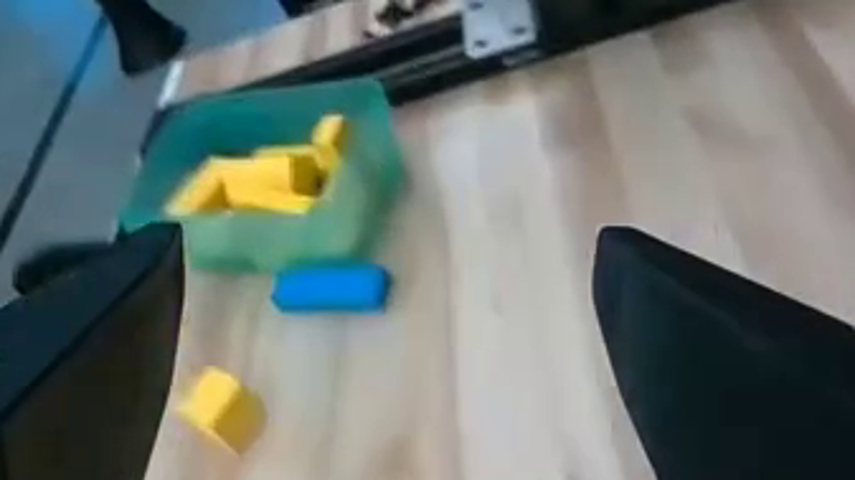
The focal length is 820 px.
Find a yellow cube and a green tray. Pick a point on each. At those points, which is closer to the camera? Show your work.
Yellow cube: pixel (219, 407), depth ≈ 45.5 cm
Green tray: pixel (272, 184), depth ≈ 58.6 cm
Comparison: 45.5 < 58.6
Closer: yellow cube
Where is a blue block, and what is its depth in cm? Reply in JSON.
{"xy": [331, 288], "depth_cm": 50.9}
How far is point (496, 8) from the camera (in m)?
0.641
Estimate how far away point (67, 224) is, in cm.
234.8
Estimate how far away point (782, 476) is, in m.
0.070
